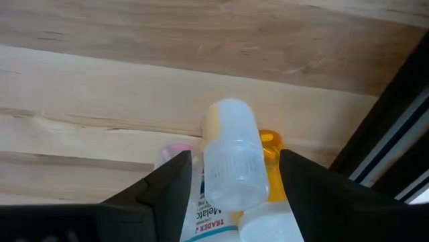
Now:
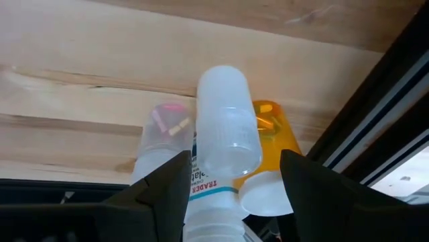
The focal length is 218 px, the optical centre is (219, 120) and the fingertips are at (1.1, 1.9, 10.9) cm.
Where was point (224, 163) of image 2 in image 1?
[231, 196]
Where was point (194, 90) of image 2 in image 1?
[201, 131]
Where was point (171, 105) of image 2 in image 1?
[179, 145]
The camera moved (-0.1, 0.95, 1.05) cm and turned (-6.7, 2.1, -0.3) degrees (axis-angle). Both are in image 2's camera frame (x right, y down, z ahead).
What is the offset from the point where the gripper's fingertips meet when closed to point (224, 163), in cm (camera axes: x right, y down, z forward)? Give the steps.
Match in image 1: (231, 196)
Lens distortion: small
With the camera's turn undone = (231, 196) rotated by (6.7, -2.1, 0.3) degrees = (222, 168)
Parallax in y = 168 - 163 = 5 px, too small to triangulate
Depth by eye ~ 10.0 cm
Right of the camera = (x - centre x) * depth / focal length = (224 - 219) * 10.0 / 218 = 0.2 cm
Down from the camera = (y - centre y) * depth / focal length = (163 - 120) * 10.0 / 218 = 2.0 cm
Offset = (right, down, depth) - fingertips = (0.2, 2.0, 10.0) - (1.1, 1.9, 10.9) = (-0.9, 0.1, -0.9) cm
Between the fingers? yes
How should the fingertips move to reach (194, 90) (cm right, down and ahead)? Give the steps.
Match in image 1: (201, 131)
Lens distortion: small
With the camera's turn undone = (201, 131) rotated by (6.7, -2.1, 0.3) degrees = (193, 105)
Parallax in y = 105 - 90 = 15 px
Pixels from centre = 105 - 120 = -15 px
Depth = (focal length * move down - pixels from centre * move ahead) / parallax = (218 * 0.95 - (-15) * 1.05) / 15 = (207.1 - (-15.75)) / 15 = 222.85 / 15 = 14.9 cm
Right of the camera = (x - centre x) * depth / focal length = (194 - 219) * 14.9 / 218 = -1.7 cm
Down from the camera = (y - centre y) * depth / focal length = (90 - 120) * 14.9 / 218 = -2.1 cm
Offset = (right, down, depth) - fingertips = (-1.7, -2.1, 14.9) - (1.1, 1.9, 10.9) = (-2.8, -4.0, 4.0) cm
Between the fingers? no
